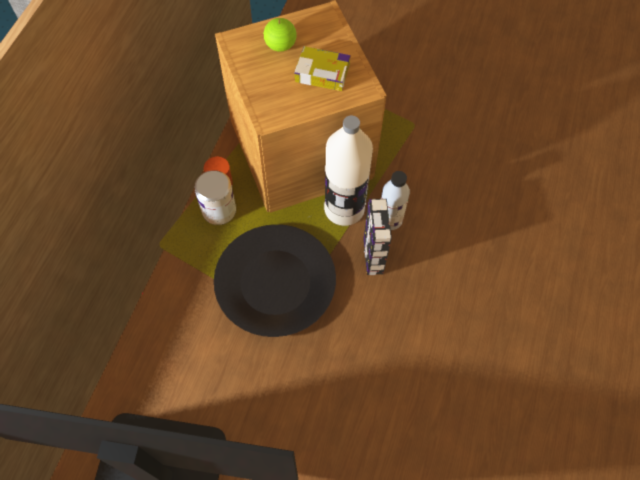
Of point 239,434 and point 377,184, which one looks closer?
point 239,434

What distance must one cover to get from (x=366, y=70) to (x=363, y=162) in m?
0.182

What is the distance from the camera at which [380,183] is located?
1510mm

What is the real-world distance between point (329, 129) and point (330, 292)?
1.078 feet

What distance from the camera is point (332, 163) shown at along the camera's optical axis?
1.267 metres

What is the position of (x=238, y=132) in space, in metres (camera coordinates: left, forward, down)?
(0.182, 1.505, -0.240)

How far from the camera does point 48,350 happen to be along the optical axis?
5.463 ft

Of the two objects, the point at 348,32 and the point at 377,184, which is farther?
the point at 377,184

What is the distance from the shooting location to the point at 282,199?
1443 mm

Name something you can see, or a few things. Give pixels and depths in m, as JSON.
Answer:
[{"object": "box", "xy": [377, 236], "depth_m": 1.259}]

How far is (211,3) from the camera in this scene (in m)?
1.999

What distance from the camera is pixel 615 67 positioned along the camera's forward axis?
65.53 inches

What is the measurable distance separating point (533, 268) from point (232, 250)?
63.4 centimetres

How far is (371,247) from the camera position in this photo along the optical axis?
1.296m

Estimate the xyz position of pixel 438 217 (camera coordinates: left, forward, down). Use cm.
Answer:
(-25.9, 147.2, -4.9)

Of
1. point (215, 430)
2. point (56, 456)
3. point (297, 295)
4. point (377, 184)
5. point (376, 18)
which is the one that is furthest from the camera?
point (56, 456)

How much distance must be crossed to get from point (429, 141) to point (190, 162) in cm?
94.8

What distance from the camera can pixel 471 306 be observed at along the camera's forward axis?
1.380 meters
